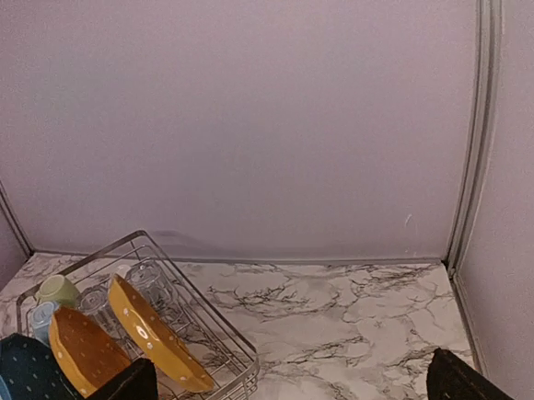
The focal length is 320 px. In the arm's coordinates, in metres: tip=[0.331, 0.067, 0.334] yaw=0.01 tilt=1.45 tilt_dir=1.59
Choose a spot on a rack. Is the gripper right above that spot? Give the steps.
Rack: at (219, 347)
Spot straight below the gripper: below the image
Offset right in the image ≈ -0.139 m
Offset up in the image ≈ 0.239 m
Image right, in the arm's axes = (cos(yaw), sin(yaw)) = (cos(0.01), sin(0.01)) = (1.000, 0.010)
Image up, in the arm's axes = (-sin(yaw), cos(yaw)) = (-0.010, 1.000)
Move = offset right × image right + offset up × image up = -0.139 × (1.000, 0.010) + 0.239 × (-0.010, 1.000) = (-0.141, 0.238) m
New position = tip + move = (0.331, 0.067) + (-0.141, 0.238) = (0.190, 0.305) m
Length of the move = √((-0.141)² + 0.238²) = 0.277 m
Lined up (within 0.02 m)? 0.277 ≥ 0.02, so no
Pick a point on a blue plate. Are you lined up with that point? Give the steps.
Blue plate: at (38, 393)
Spot straight below the gripper: below the image
Offset right in the image ≈ -0.333 m
Offset up in the image ≈ 0.058 m
Image right, in the arm's axes = (cos(yaw), sin(yaw)) = (cos(0.01), sin(0.01)) = (1.000, 0.010)
Image up, in the arm's axes = (-sin(yaw), cos(yaw)) = (-0.010, 1.000)
Move = offset right × image right + offset up × image up = -0.333 × (1.000, 0.010) + 0.058 × (-0.010, 1.000) = (-0.334, 0.055) m
New position = tip + move = (0.331, 0.067) + (-0.334, 0.055) = (-0.003, 0.122) m
Length of the move = √((-0.334)² + 0.055²) = 0.338 m
Lined up (within 0.02 m)? 0.338 ≥ 0.02, so no
